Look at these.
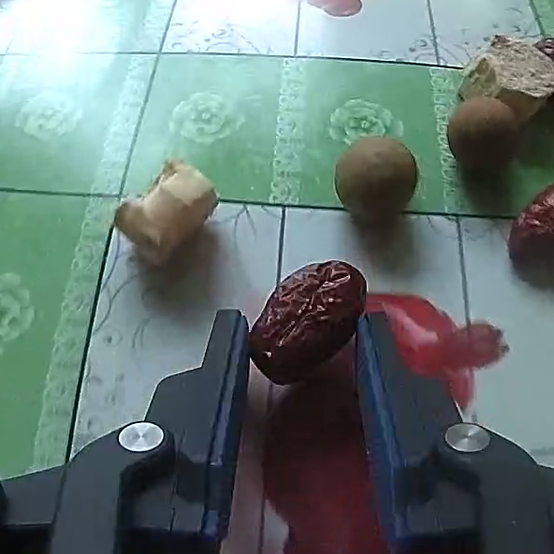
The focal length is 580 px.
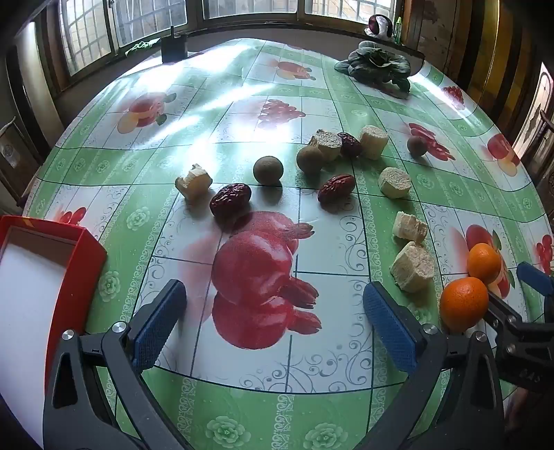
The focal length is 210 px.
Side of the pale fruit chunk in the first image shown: left.
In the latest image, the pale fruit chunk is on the right.
